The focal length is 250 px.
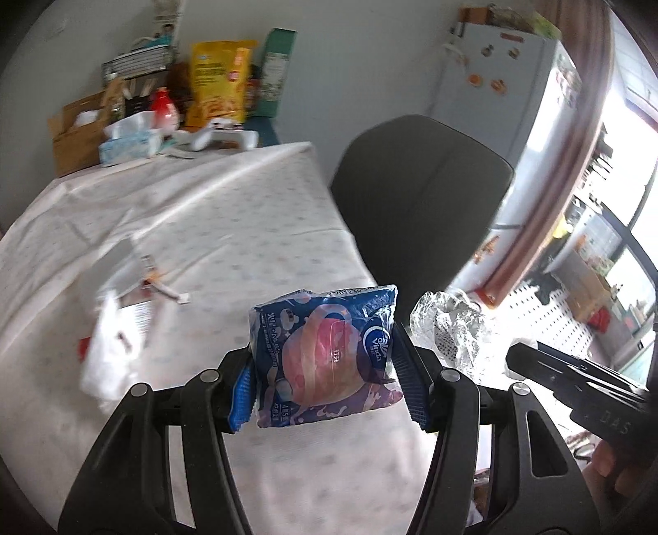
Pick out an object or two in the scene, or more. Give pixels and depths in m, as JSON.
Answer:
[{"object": "white dotted tablecloth", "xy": [213, 214], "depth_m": 0.311}]

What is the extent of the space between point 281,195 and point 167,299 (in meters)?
0.236

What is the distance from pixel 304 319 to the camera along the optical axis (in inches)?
3.56

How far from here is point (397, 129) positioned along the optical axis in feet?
1.941

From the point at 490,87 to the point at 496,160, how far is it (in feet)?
1.897

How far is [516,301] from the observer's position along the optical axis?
4.765ft

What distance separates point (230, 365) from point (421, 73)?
1.247 meters

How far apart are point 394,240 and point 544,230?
948 millimetres

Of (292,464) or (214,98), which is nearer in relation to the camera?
(292,464)

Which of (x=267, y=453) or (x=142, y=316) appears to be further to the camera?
(x=142, y=316)

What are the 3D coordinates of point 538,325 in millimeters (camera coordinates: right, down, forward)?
(1519, 446, 1318)

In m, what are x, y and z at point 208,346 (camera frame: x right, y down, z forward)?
(-0.100, 0.068, 0.185)

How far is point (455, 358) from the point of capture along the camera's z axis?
147 mm

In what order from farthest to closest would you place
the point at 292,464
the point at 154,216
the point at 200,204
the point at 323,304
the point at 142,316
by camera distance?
1. the point at 200,204
2. the point at 154,216
3. the point at 142,316
4. the point at 292,464
5. the point at 323,304

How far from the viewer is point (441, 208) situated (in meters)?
0.495

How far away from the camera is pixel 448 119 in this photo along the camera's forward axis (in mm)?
904

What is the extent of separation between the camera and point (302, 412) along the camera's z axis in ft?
0.287

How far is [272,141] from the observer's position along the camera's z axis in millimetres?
576
